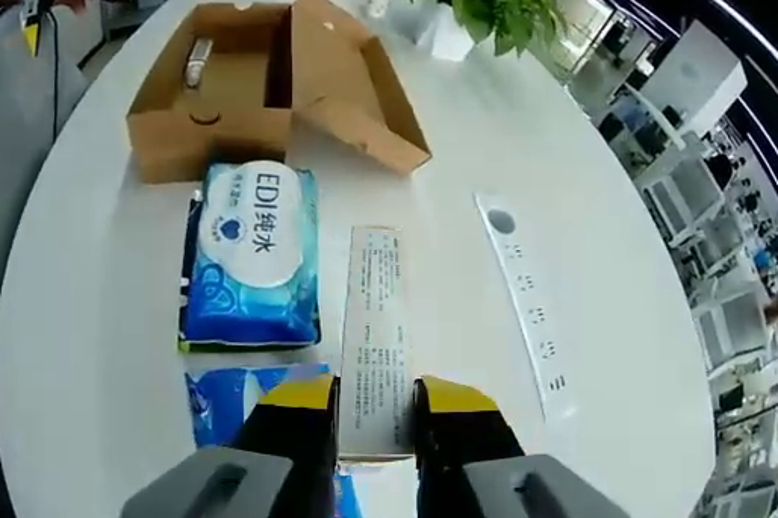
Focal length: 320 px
- how wide would u say the white carton near (376, 338) is
A: 0.099 metres B: 0.050 metres C: 0.012 metres D: 0.025 metres
- D: 0.025 metres
- Identify whichever of the blue wipes pack near (252, 252) and the white power strip near (525, 302) lies farther from the camera.
A: the blue wipes pack B: the white power strip
- B: the white power strip
- If you stretched a string from the blue wipes pack near (252, 252) straight to the white power strip near (525, 302), how long would it be?
A: 0.072 metres B: 0.593 metres C: 0.293 metres D: 0.145 metres
- C: 0.293 metres
